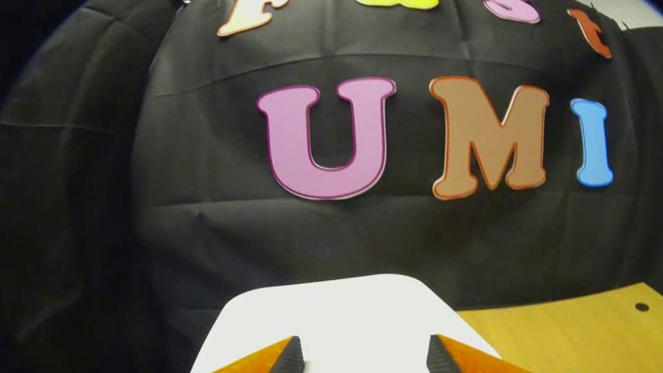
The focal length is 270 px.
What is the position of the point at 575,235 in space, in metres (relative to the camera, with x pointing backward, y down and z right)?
(-0.462, 0.123, 0.656)

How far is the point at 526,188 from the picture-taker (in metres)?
0.497

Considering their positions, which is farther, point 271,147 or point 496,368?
point 271,147

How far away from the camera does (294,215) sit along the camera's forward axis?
602mm

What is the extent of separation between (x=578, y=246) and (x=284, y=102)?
2.934 feet

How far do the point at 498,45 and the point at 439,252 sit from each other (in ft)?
2.054

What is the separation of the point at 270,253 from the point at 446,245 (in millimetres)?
434

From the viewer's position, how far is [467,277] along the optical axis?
1.846 ft

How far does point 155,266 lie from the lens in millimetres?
608

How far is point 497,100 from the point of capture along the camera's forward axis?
1.562 ft

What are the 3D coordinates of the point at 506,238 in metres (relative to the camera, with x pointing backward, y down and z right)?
(-0.529, 0.136, 0.433)

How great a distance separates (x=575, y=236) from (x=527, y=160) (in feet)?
0.983

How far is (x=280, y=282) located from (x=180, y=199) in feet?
1.215

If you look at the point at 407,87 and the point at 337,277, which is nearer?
the point at 407,87

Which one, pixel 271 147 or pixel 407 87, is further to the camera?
pixel 271 147

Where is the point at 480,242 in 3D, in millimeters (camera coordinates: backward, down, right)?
(-545, 148, 363)

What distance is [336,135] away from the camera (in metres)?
0.573

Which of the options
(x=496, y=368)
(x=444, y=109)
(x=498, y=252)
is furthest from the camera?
(x=498, y=252)

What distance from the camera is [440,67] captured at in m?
0.503

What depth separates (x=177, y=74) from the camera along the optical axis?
62.1 centimetres

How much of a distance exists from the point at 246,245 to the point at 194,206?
0.185 meters

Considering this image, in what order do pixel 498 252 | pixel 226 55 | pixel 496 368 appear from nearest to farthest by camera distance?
pixel 496 368, pixel 498 252, pixel 226 55

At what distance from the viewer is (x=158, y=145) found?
0.616 meters
